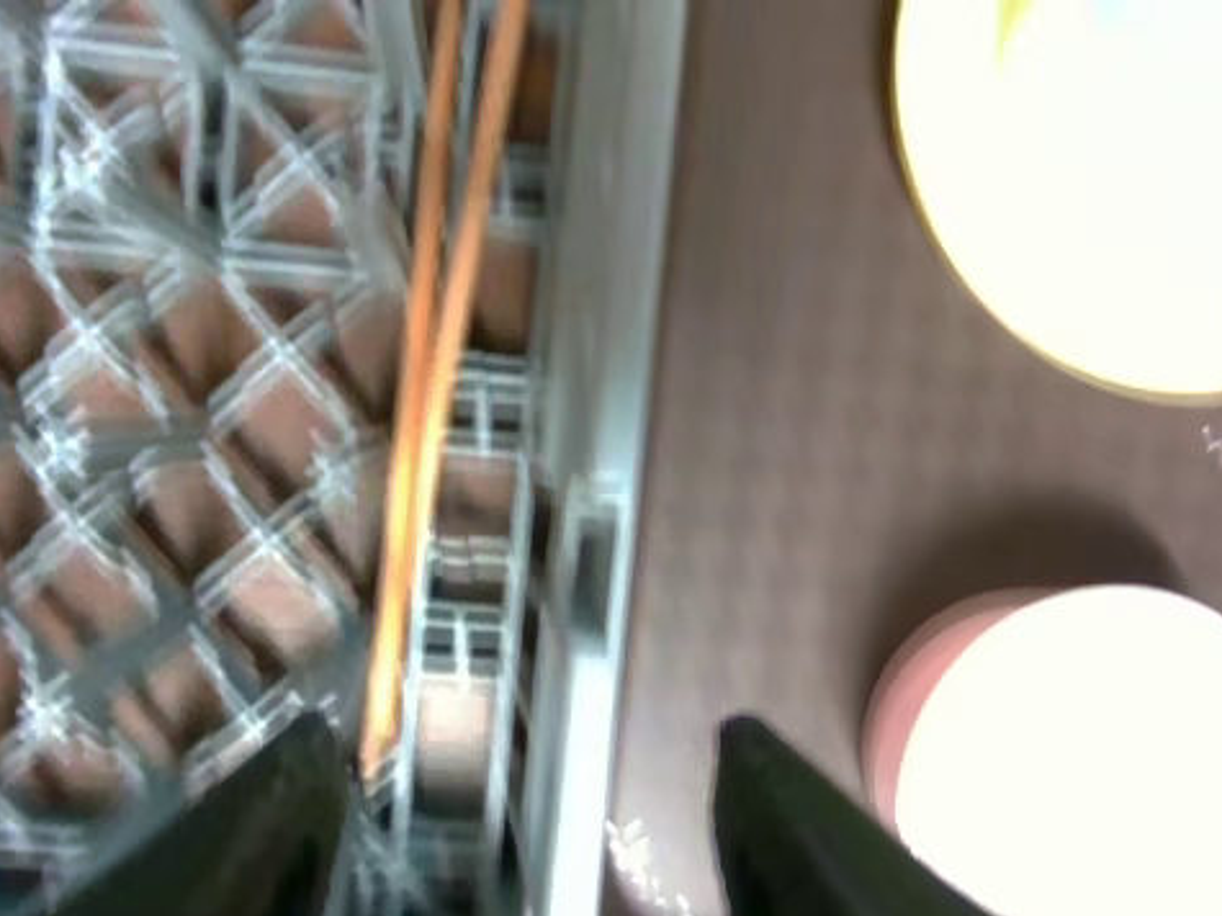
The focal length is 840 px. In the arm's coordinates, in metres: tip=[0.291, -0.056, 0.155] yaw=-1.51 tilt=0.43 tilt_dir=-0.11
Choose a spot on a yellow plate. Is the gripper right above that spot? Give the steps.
Yellow plate: at (1107, 145)
Where the gripper would land: (472, 559)
Offset right in the image ≈ 0.178 m
Offset up in the image ≈ 0.122 m
Image right, in the arm's axes = (cos(yaw), sin(yaw)) = (cos(-1.51), sin(-1.51)) = (0.061, -0.998)
Image up, in the arm's axes = (-sin(yaw), cos(yaw)) = (0.998, 0.061)
Move = offset right × image right + offset up × image up = 0.178 × (0.061, -0.998) + 0.122 × (0.998, 0.061) = (0.133, -0.170) m
Target = tip + move = (0.291, -0.056) + (0.133, -0.170) = (0.424, -0.226) m
Length of the move = √(0.133² + (-0.170)²) = 0.216 m
Lined up (within 0.02 m)? 0.216 ≥ 0.02, so no
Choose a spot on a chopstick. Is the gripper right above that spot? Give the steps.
Chopstick: at (433, 358)
Where the gripper would land: (472, 559)
Offset right in the image ≈ -0.012 m
Offset up in the image ≈ 0.060 m
Image right, in the arm's axes = (cos(yaw), sin(yaw)) = (cos(-1.51), sin(-1.51)) = (0.061, -0.998)
Image up, in the arm's axes = (-sin(yaw), cos(yaw)) = (0.998, 0.061)
Move = offset right × image right + offset up × image up = -0.012 × (0.061, -0.998) + 0.060 × (0.998, 0.061) = (0.059, 0.016) m
Target = tip + move = (0.291, -0.056) + (0.059, 0.016) = (0.350, -0.040) m
Length of the move = √(0.059² + 0.016²) = 0.061 m
Lined up (within 0.02 m)? 0.061 ≥ 0.02, so no
